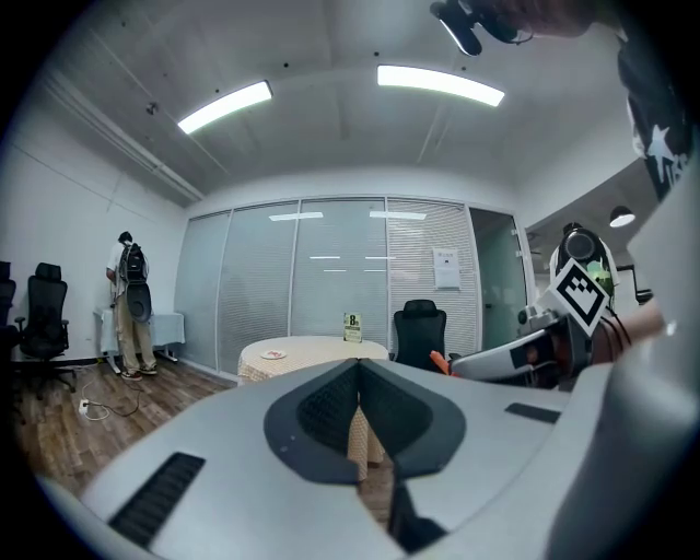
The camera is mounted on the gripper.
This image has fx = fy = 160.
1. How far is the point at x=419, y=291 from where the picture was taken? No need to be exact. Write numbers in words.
one hundred seventy-three centimetres
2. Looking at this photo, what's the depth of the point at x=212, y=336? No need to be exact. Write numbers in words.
one hundred seventy-five centimetres
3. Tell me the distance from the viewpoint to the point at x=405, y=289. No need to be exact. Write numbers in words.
one hundred seventy-four centimetres
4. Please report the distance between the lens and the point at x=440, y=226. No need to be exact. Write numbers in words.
one hundred eighty-four centimetres
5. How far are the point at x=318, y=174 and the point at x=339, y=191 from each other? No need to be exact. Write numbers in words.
forty-four centimetres
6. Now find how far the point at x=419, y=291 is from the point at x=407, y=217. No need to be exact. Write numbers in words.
ninety centimetres
